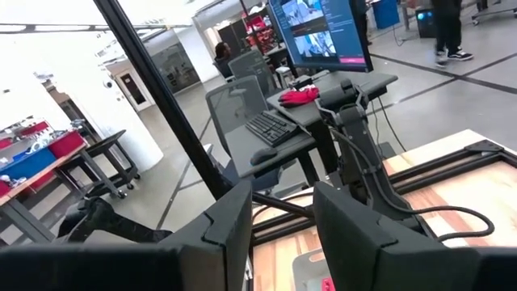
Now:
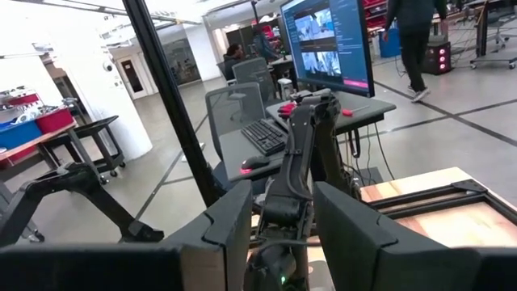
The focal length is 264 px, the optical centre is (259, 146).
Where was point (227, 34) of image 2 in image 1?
[219, 31]
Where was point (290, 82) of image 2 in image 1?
[288, 69]
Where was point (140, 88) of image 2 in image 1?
[143, 99]
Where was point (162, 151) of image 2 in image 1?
[173, 158]
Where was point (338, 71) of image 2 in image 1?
[333, 50]
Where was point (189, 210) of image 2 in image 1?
hidden
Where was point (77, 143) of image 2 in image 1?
[90, 162]
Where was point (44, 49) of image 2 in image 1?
[45, 76]
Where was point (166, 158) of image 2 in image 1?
[178, 164]
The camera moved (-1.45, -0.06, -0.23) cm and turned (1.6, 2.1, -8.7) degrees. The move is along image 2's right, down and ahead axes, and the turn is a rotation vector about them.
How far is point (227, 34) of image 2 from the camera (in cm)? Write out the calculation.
Match in image 1: (219, 31)
Lens distortion: small
Without the rotation = (219, 31) rotated by (-1.6, -2.1, 8.7) degrees = (227, 34)
Shift in x = 227 − 227 = 0 px, too small to triangulate
Estimated depth ≈ 527.1 cm
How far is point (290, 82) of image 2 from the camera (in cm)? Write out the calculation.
Match in image 1: (288, 69)
Lens distortion: small
Without the rotation = (288, 69) rotated by (-1.6, -2.1, 8.7) degrees = (289, 82)
Shift in x = 289 − 290 = -1 px, too small to triangulate
Estimated depth ≈ 340.4 cm
